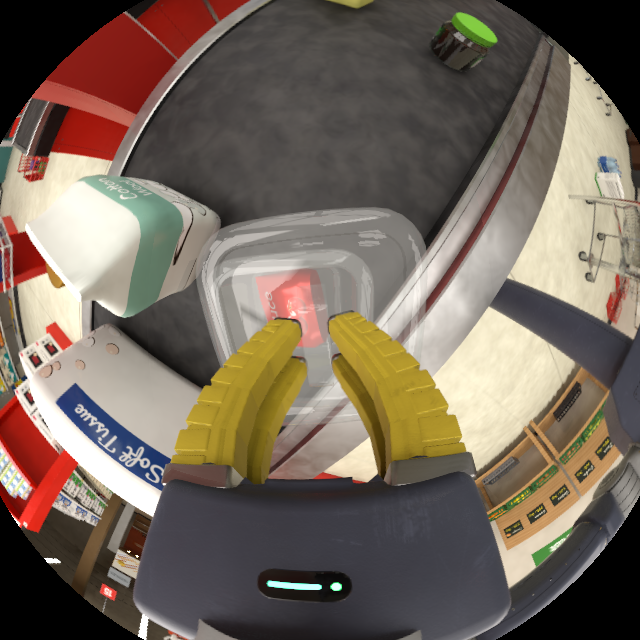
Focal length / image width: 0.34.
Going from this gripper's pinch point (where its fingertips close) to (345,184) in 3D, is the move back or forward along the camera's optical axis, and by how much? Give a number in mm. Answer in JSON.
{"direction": "forward", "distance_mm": 97}

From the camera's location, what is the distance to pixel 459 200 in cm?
22.5

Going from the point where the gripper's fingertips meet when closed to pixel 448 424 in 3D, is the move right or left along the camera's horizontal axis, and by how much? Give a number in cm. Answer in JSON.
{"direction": "right", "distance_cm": 4.3}

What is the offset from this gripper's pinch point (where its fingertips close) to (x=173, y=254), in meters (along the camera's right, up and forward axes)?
(-0.142, 0.082, 0.031)

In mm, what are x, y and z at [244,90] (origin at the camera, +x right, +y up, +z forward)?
(-109, 331, 178)

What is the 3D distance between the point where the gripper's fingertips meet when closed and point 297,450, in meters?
0.383

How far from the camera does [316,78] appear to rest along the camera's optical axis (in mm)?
175

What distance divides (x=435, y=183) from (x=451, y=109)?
5.96 inches

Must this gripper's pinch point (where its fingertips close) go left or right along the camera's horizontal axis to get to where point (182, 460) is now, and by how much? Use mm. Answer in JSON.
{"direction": "left", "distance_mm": 43}

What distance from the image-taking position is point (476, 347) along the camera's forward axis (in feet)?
4.312

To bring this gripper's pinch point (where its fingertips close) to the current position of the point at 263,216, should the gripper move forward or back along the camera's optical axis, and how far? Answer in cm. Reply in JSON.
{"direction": "forward", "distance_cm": 11.2}

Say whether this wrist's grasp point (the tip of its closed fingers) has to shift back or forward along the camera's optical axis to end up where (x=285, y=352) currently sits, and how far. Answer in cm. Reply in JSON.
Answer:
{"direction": "back", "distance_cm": 2.9}

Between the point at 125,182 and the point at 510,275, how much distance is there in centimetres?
182.4

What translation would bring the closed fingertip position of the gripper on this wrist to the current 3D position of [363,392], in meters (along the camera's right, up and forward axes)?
(0.026, -0.022, -0.030)

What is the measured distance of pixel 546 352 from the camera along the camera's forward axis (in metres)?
1.373

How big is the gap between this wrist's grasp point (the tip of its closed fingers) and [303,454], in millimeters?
388

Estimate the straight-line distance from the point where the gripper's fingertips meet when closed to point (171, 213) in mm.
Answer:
171

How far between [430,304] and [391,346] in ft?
0.795

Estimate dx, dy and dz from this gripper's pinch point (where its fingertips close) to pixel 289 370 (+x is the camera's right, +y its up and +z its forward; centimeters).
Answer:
(-1.8, -1.4, -0.8)

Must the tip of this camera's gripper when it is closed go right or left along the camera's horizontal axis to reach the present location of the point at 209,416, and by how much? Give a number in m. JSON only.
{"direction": "left", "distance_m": 0.039}
